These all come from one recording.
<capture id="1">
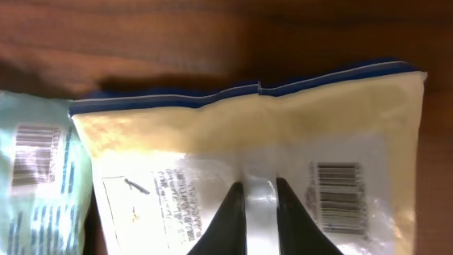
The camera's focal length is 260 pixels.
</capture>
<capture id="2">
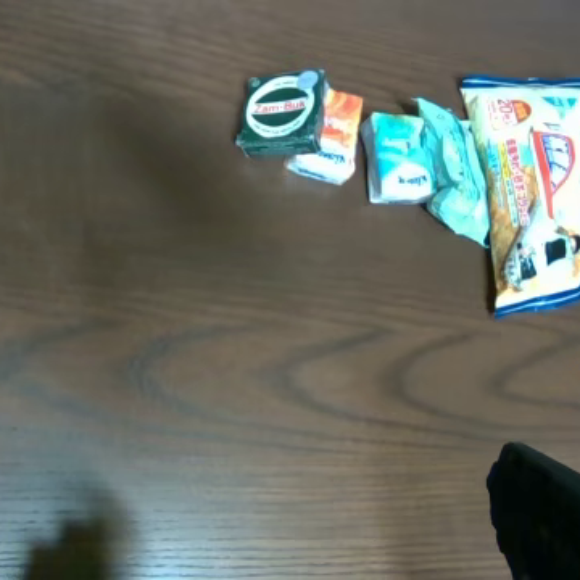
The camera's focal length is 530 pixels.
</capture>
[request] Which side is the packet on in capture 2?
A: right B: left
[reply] A
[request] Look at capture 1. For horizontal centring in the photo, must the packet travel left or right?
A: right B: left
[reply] A
